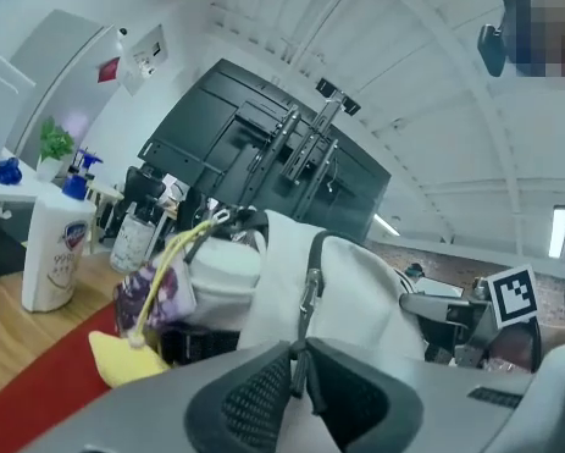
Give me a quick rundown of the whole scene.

An indoor workspace seen through a wide-angle camera, with a pale bag in front of the gripper and pump bottles on a wooden surface to the left. The back of a large mounted screen fills the middle background. Above it is a white ceiling with exposed beams.

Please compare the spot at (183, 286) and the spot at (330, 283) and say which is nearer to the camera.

spot at (183, 286)

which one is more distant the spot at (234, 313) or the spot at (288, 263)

spot at (288, 263)

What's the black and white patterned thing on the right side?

a square fiducial marker

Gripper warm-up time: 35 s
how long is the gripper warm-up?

35 s

